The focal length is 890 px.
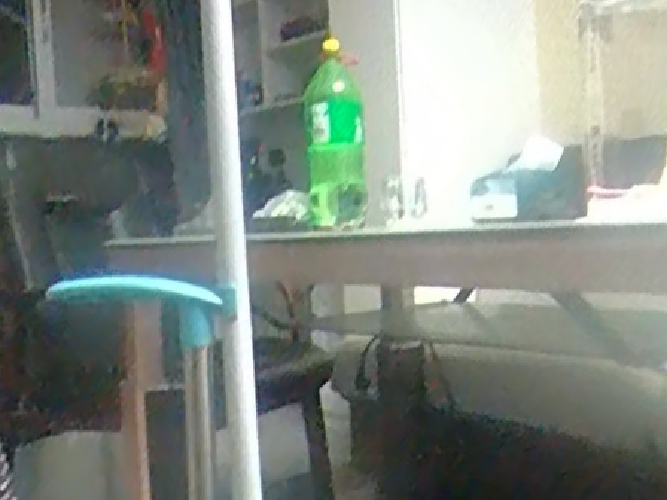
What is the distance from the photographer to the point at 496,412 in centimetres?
181.9

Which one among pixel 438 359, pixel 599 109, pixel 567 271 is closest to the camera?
pixel 567 271

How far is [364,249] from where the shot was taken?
3.655 feet

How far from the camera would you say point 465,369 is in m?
1.860

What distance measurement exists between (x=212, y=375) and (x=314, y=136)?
0.946m

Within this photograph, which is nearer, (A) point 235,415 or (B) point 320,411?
(A) point 235,415

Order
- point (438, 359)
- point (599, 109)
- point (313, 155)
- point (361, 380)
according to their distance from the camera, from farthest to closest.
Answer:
point (361, 380)
point (438, 359)
point (313, 155)
point (599, 109)

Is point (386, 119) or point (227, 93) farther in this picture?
point (386, 119)

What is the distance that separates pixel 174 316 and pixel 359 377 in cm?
161.2

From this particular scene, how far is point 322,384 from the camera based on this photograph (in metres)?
2.270

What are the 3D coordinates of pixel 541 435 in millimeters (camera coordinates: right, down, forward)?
(419, 374, 1774)

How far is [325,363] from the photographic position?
2.242m

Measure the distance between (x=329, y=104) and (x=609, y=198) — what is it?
75.3cm

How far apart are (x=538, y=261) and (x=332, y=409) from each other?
1.497 meters

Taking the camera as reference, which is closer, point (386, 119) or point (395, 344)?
point (395, 344)

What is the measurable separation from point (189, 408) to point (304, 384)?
5.727 ft

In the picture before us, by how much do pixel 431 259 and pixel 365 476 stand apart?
1.391m

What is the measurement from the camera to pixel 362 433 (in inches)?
87.71

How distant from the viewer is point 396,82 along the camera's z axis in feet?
7.832

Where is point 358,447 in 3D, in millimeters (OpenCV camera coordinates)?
(62, 498, 2241)

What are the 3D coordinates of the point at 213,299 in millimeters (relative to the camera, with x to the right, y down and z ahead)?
(-75, 31, 563)

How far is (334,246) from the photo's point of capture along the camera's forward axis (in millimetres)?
1187

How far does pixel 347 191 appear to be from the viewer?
1477 mm
